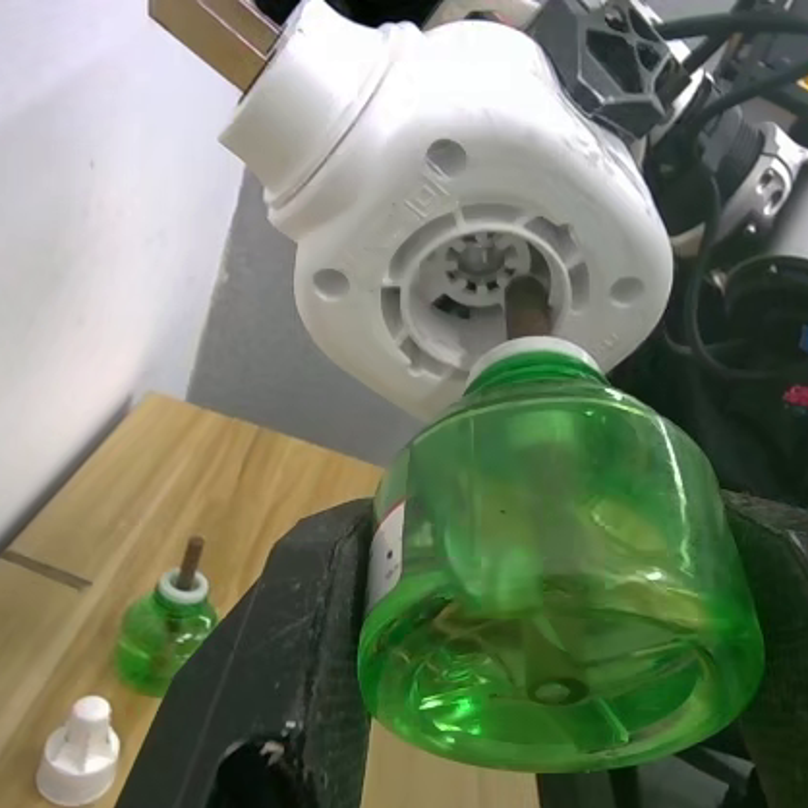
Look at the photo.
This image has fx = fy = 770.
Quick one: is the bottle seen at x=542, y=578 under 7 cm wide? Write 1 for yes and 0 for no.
1
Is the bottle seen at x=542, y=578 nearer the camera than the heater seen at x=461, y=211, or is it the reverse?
Pretty sure it's the bottle.
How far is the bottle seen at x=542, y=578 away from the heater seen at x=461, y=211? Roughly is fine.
Approximately 6 cm.
